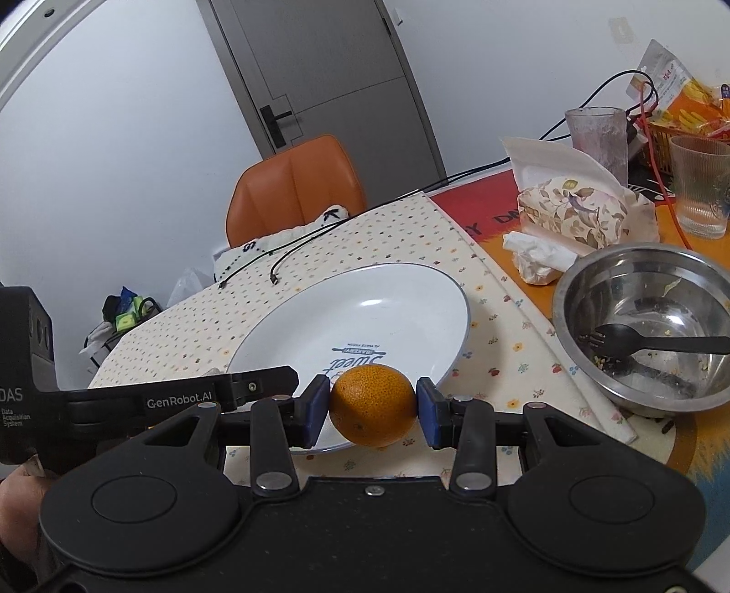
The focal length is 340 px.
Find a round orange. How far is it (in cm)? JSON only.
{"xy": [373, 405], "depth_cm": 11.8}
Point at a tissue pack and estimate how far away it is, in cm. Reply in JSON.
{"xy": [570, 215], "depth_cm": 27.1}
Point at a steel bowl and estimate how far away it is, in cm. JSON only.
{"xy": [639, 329], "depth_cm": 18.1}
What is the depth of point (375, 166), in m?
1.707
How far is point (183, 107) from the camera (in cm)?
134.3
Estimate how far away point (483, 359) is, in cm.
23.6
